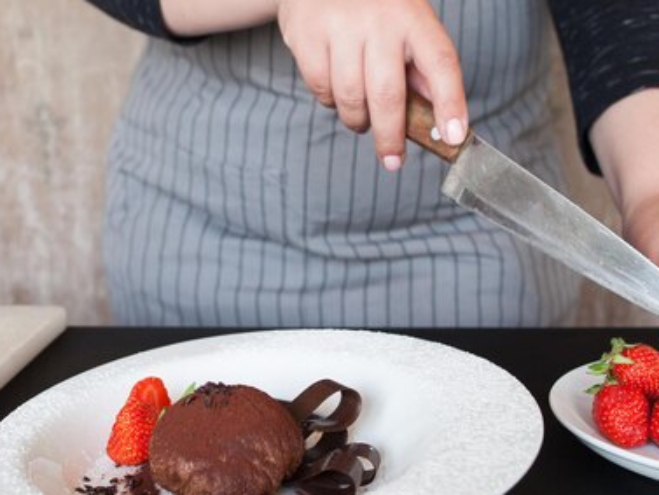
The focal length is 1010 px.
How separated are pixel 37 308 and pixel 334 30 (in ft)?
1.63

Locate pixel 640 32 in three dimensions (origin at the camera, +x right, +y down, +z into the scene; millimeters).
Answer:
(311, -215, 1030)

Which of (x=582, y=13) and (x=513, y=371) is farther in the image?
(x=582, y=13)

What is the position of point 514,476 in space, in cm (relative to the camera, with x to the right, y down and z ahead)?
(10, 12, 55)

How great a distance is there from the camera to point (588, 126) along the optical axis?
1071 millimetres

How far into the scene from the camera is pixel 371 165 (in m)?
1.12

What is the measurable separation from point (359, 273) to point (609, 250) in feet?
1.36

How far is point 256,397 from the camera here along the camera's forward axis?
67 centimetres

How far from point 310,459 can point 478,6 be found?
2.01 ft

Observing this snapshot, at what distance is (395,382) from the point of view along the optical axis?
74 centimetres

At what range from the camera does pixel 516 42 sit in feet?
3.82

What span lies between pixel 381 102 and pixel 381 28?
0.16 feet

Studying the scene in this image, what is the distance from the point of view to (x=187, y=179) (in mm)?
1158

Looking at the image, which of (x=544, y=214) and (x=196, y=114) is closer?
(x=544, y=214)

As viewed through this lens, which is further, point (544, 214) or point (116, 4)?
point (116, 4)

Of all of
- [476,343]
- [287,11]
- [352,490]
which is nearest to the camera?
[352,490]

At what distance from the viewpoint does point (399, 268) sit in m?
1.14

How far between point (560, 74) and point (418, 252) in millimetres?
716

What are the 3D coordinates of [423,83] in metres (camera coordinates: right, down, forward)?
(0.07, -0.12, 0.75)

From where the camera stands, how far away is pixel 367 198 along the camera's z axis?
1123 mm

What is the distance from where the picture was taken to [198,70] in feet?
3.81

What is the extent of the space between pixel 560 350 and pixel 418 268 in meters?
0.26

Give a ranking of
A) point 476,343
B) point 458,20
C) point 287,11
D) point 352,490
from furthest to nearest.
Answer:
point 458,20 → point 476,343 → point 287,11 → point 352,490
